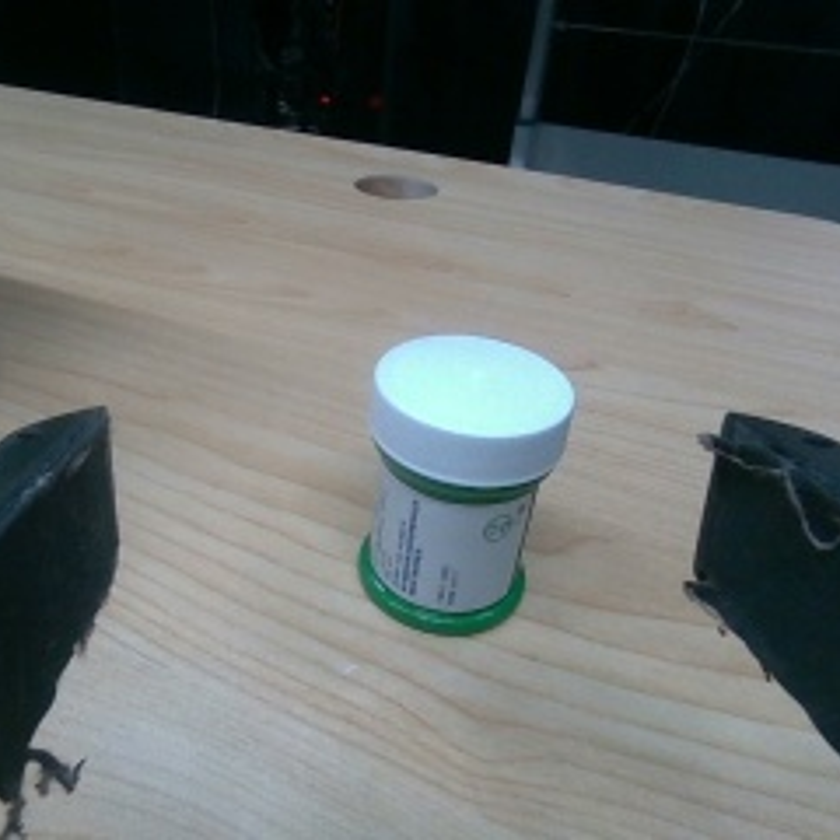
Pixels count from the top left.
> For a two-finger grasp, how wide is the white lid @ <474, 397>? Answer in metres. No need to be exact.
0.04 m
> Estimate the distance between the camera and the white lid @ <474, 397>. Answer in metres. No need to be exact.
0.15 m
